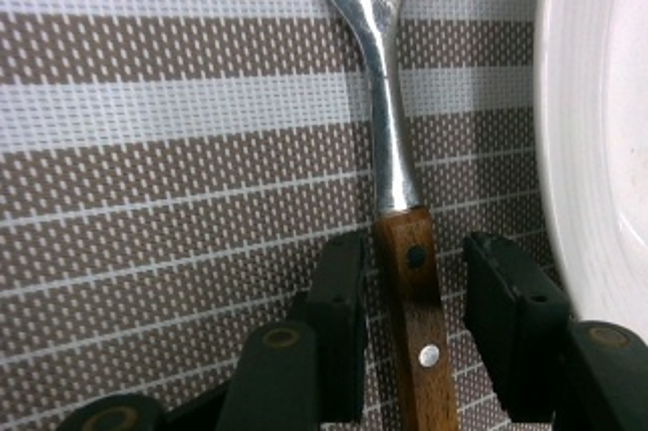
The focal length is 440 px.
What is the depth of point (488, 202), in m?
0.12
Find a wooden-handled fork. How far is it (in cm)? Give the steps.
Position in the image: (403, 226)
Edges: (376, 244), (432, 235)
Apparent size = √((432 - 376)² + (244 - 235)²) = 57 px
Actual size ≈ 1.2 cm
Distance from the camera = focal length · actual size / apparent size = 440 · 1.2 / 57 = 9.3 cm
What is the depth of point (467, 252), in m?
0.10
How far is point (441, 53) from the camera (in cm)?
10.9
